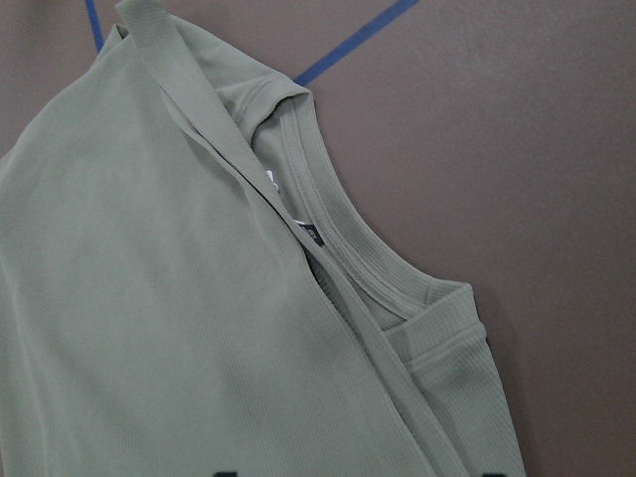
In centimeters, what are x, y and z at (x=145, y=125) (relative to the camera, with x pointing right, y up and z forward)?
(-13.8, 8.9, 36.5)

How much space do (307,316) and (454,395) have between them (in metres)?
0.084

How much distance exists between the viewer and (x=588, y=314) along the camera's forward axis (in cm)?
20.1

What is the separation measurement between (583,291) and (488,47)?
5.41 inches

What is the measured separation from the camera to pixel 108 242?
35.4cm

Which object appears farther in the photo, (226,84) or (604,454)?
(226,84)

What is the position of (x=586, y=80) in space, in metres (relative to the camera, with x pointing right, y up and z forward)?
(0.130, 0.076, 0.222)

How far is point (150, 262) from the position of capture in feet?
1.077

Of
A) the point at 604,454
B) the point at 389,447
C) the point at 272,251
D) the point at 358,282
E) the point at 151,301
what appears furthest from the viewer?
the point at 151,301

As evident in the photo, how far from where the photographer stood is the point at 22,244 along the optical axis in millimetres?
407

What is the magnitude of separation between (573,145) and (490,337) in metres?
0.100

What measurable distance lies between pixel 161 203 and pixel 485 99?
0.750 ft

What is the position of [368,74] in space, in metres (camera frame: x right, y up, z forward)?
(0.030, 0.100, 0.281)

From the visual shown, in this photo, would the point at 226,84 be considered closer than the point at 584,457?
No

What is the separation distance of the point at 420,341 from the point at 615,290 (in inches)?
3.46

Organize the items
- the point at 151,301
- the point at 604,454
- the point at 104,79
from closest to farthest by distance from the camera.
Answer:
the point at 604,454, the point at 151,301, the point at 104,79

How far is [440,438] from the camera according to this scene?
214mm

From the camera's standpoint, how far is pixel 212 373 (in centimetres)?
28.2

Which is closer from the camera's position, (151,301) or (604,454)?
(604,454)

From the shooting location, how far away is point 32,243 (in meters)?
0.400

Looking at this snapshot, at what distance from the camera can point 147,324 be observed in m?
0.317

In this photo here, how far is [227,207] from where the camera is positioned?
12.05 inches

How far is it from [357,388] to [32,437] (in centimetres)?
27.9
